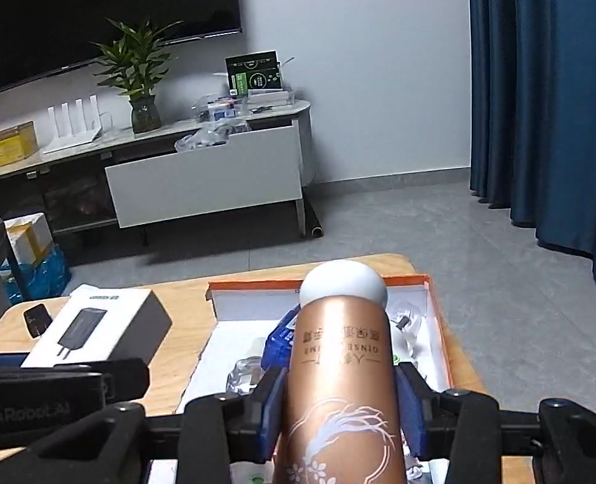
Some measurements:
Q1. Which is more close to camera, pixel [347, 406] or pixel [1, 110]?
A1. Pixel [347, 406]

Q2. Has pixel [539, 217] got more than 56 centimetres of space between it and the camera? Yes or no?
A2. Yes

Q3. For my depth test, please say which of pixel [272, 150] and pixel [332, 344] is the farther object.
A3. Pixel [272, 150]

